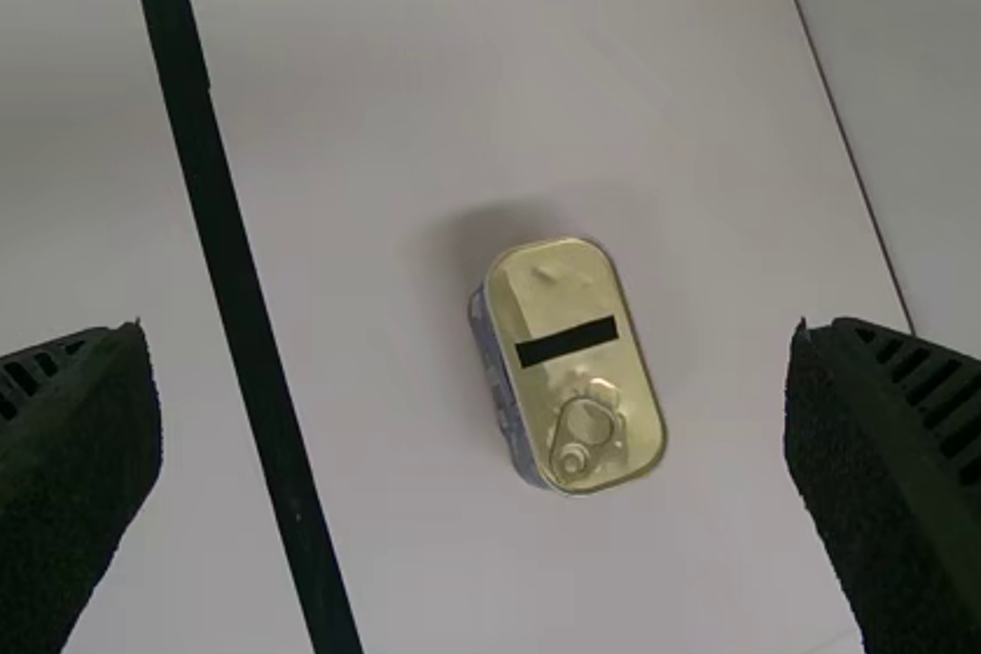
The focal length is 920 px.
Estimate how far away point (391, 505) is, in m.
0.376
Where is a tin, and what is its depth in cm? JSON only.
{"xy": [580, 360], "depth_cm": 36.5}
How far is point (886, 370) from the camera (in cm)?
10.0
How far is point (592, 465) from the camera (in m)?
0.355
